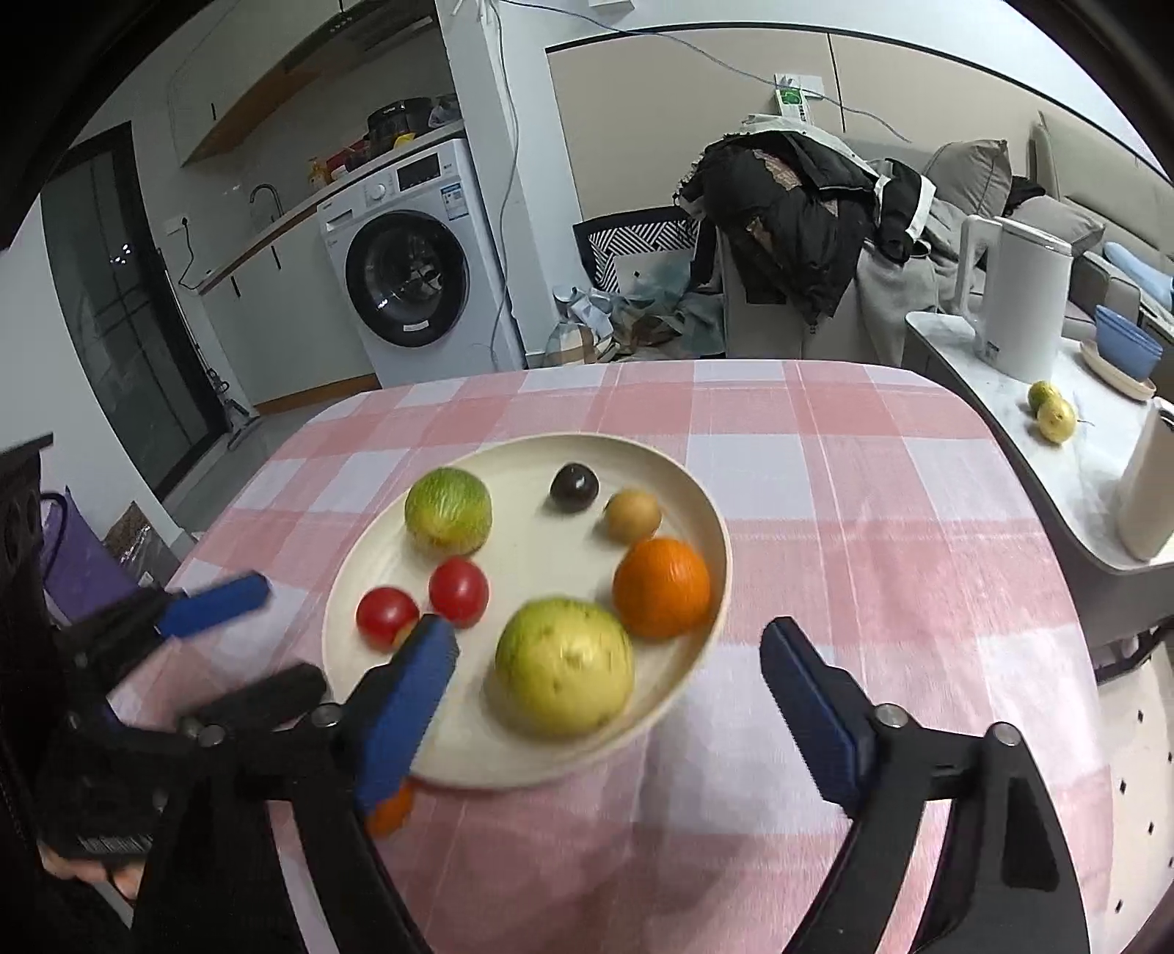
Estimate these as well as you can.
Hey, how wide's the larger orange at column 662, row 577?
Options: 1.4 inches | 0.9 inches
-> 1.4 inches
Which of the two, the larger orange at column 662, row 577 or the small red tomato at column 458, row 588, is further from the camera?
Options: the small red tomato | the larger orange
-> the small red tomato
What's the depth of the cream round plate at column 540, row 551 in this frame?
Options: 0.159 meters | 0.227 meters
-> 0.227 meters
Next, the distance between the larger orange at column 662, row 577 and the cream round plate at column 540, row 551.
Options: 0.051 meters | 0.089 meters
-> 0.089 meters
